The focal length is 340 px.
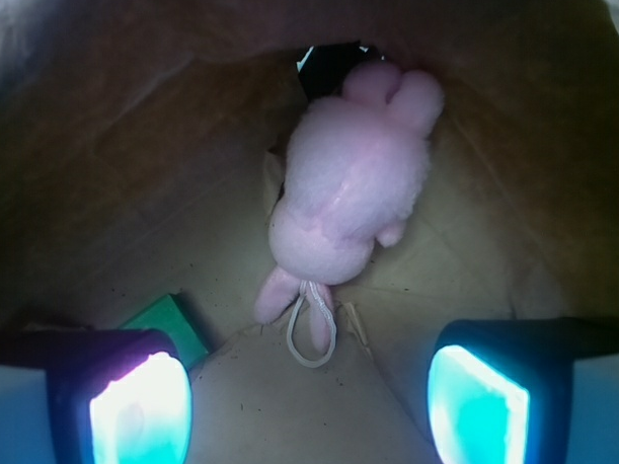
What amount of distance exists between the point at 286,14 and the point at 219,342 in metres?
0.123

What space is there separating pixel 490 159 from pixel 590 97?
0.048 meters

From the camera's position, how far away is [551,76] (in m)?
0.076

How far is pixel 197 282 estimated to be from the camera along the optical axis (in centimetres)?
14.6

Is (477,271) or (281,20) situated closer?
(281,20)

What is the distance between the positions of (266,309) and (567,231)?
0.361 ft

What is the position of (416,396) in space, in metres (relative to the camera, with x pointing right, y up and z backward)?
(0.043, -0.066, -0.132)

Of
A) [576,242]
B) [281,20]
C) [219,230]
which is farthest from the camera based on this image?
[219,230]

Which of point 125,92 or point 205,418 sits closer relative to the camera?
point 125,92

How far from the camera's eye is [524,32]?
0.234ft

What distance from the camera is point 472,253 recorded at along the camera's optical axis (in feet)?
0.467

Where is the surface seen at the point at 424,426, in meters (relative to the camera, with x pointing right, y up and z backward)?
(0.047, -0.078, -0.131)

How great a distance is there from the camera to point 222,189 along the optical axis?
0.496ft

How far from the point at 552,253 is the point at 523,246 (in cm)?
1.2

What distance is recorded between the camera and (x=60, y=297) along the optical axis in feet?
0.463

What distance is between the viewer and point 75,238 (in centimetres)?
13.5

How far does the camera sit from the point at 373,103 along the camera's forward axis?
0.331 ft

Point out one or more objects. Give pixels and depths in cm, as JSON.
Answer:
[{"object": "pink bunny", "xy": [349, 196], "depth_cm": 9.7}]
